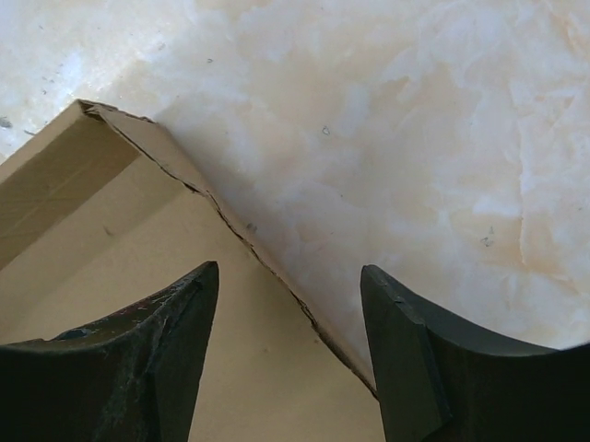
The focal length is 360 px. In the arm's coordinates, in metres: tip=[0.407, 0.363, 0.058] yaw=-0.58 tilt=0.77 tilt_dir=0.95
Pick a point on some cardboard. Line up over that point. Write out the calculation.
Cardboard: pixel (109, 215)
Spot straight below the gripper: (283, 255)
Offset right in the picture ≈ -0.087 m
Offset up in the picture ≈ 0.020 m
Picture right, in the arm's axes = (cos(yaw), sin(yaw)) = (cos(-0.58), sin(-0.58)) = (0.836, -0.548)
Picture up, in the arm's axes = (-sin(yaw), cos(yaw)) = (0.548, 0.836)
Move = offset right × picture right + offset up × picture up = -0.087 × (0.836, -0.548) + 0.020 × (0.548, 0.836) = (-0.062, 0.064) m
Target = tip + move = (0.407, 0.363) + (-0.062, 0.064) = (0.345, 0.427) m
Distance to move = √((-0.062)² + 0.064²) = 0.089 m
Already lined up (within 0.02 m)? 0.089 ≥ 0.02, so no
